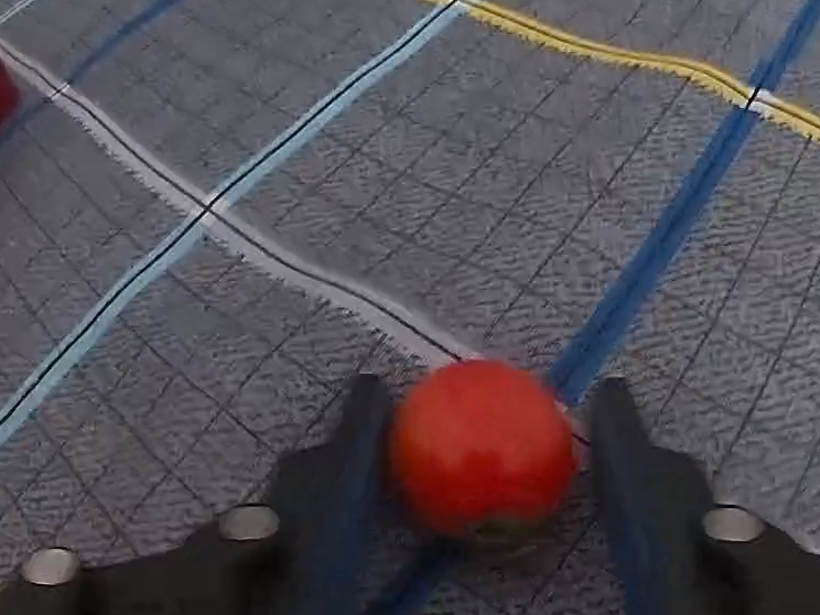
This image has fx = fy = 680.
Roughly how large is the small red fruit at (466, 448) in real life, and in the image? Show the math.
Real size ≈ 3.1 cm
Endpoints: (388, 437), (579, 464)
Size in the image = sqrt((579 - 388)^2 + (464 - 437)^2) = 193 px
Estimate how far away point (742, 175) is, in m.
0.166
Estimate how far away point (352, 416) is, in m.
0.105
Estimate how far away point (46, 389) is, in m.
0.135
